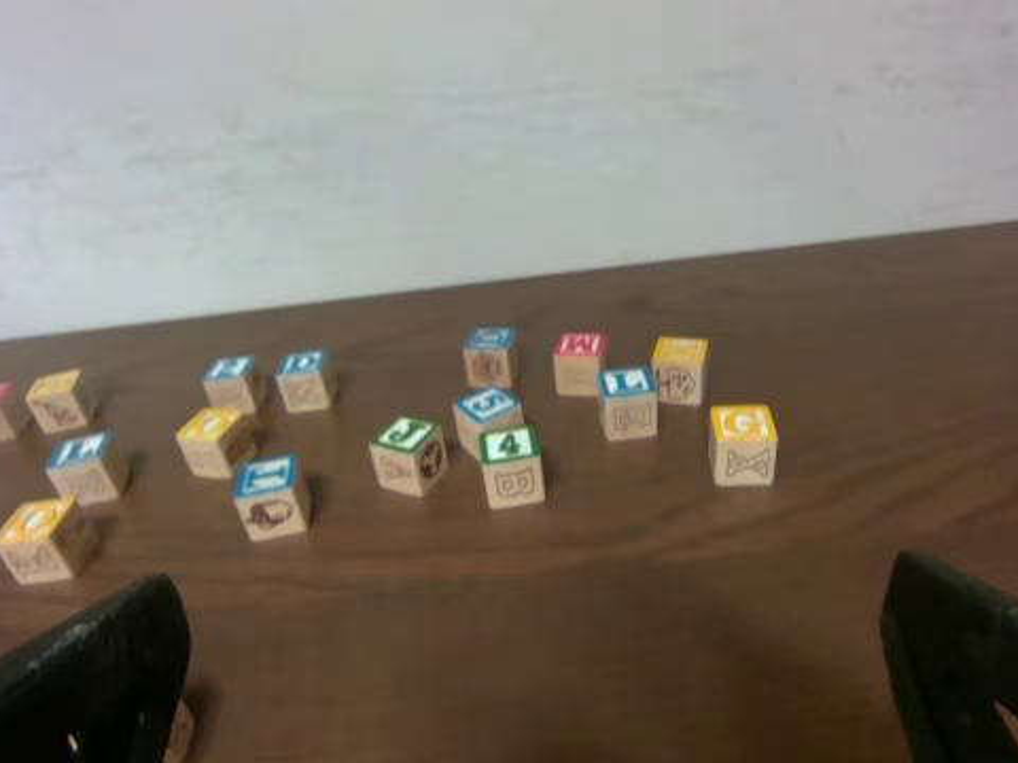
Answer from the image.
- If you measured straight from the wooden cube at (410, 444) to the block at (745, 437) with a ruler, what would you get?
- 0.173 m.
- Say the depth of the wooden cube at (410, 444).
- 0.370 m.
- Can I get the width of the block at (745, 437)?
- 0.033 m.
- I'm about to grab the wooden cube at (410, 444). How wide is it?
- 0.041 m.
